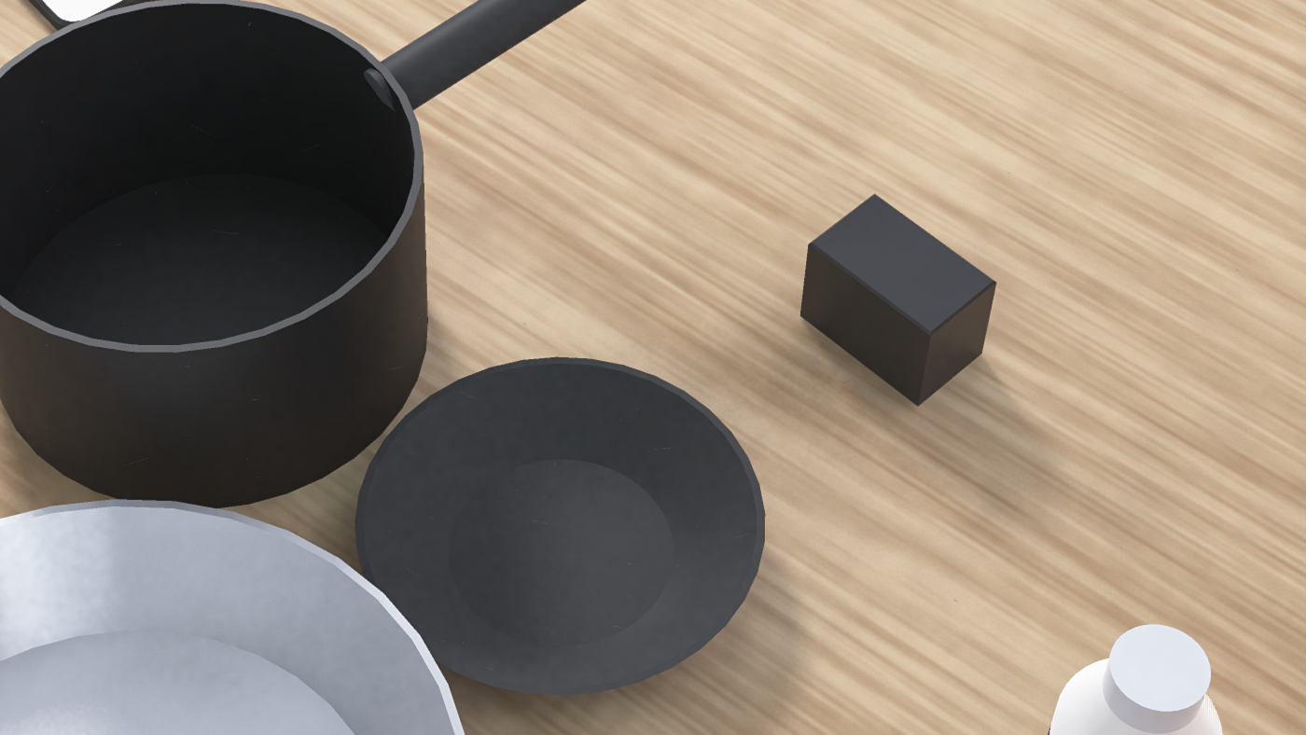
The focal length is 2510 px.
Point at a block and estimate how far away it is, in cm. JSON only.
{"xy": [896, 298], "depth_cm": 92.4}
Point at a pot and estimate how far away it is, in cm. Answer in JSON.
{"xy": [218, 235], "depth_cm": 98.7}
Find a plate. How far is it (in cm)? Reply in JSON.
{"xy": [562, 525], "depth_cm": 90.6}
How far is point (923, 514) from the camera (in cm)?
91.8
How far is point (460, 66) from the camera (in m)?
0.926
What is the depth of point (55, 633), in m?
0.870
